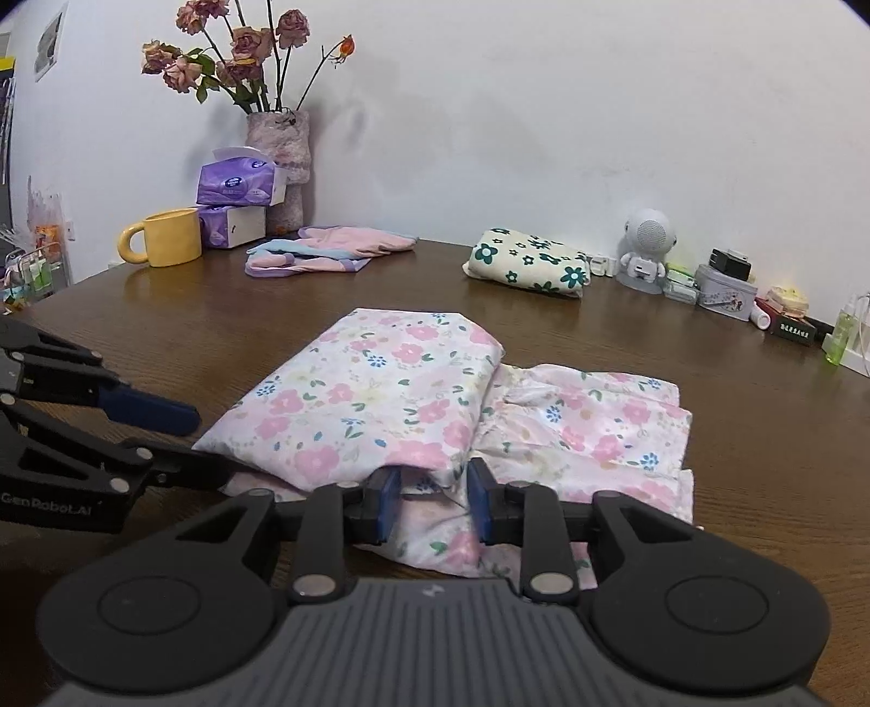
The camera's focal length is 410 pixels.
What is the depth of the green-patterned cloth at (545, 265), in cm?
49.5
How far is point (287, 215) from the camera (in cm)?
69.3
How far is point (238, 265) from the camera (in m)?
0.51
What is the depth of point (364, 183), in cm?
71.4
